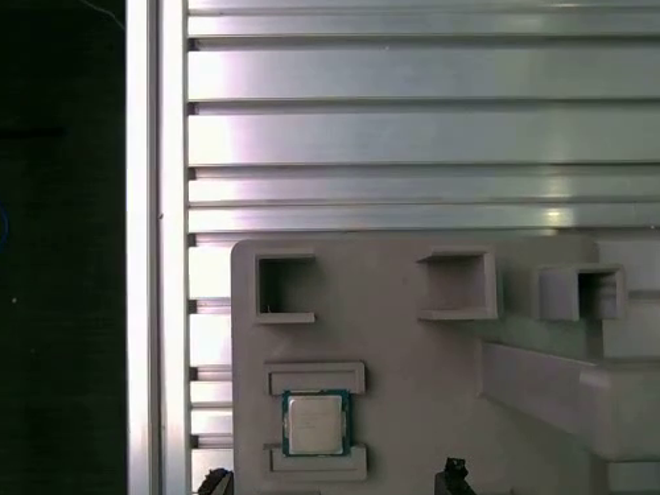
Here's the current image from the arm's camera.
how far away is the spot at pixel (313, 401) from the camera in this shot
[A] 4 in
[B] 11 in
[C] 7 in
[B]
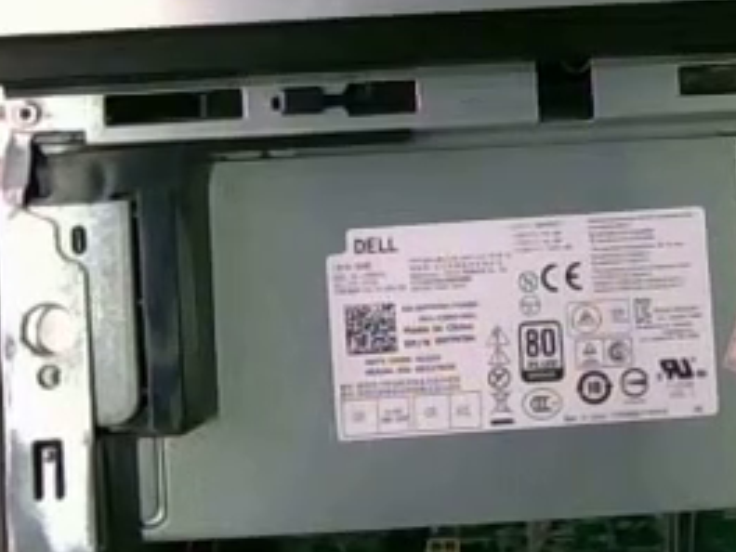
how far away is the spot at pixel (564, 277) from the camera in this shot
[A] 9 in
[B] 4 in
[A]
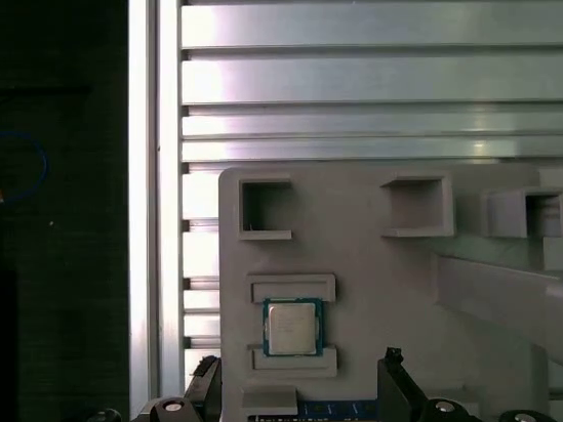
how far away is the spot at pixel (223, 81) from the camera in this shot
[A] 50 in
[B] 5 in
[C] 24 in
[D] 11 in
[D]
